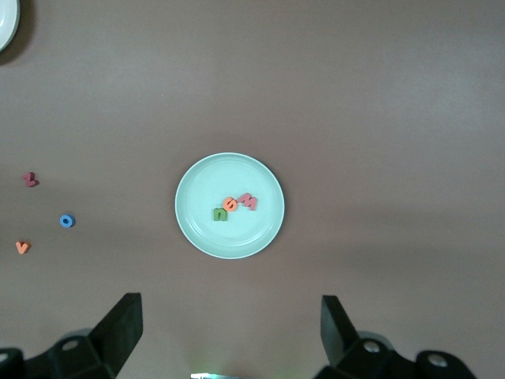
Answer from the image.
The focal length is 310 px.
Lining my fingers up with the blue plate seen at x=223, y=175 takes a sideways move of 1.6 inches to the left.
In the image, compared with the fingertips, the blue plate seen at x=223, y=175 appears higher.
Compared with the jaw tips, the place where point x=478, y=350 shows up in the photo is lower.
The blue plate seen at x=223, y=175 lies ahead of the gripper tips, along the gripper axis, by 15.9 inches.
